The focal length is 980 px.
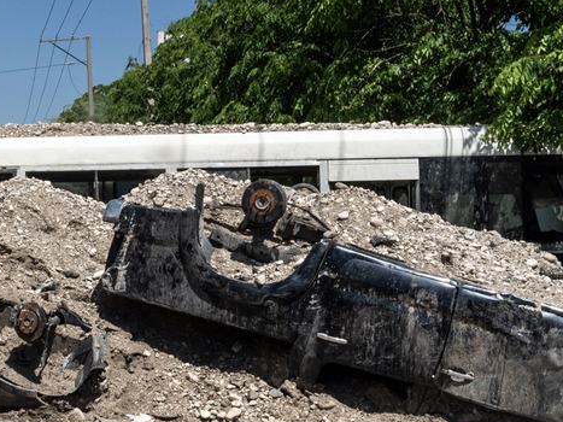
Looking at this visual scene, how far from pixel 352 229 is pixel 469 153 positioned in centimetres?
375

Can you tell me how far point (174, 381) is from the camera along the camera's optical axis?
627 cm

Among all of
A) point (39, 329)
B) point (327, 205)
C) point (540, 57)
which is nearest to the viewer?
point (39, 329)

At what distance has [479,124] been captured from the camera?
11.5 m

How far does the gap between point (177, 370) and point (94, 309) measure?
2.62 feet

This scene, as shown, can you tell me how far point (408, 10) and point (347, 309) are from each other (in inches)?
423

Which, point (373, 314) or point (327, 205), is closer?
point (373, 314)

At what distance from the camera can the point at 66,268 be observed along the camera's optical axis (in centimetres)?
716

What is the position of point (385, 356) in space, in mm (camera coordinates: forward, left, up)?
(6000, -615, -877)

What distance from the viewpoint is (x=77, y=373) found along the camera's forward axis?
244 inches

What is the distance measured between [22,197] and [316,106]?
8.55m

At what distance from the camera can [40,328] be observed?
596cm

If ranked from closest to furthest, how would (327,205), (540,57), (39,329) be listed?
1. (39,329)
2. (327,205)
3. (540,57)

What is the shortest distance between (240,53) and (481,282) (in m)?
13.5

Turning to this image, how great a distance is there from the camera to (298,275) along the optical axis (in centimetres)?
608

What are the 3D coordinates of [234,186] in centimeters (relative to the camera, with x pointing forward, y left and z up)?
(817, 40, 21)

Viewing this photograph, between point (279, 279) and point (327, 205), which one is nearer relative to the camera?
point (279, 279)

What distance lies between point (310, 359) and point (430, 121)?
27.6ft

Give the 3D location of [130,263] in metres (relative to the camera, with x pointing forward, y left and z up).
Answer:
(6.39, 1.00, -0.35)

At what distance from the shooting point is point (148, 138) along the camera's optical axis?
11081 mm

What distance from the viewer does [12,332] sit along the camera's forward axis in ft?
21.0

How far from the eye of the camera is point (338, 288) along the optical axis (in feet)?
19.7
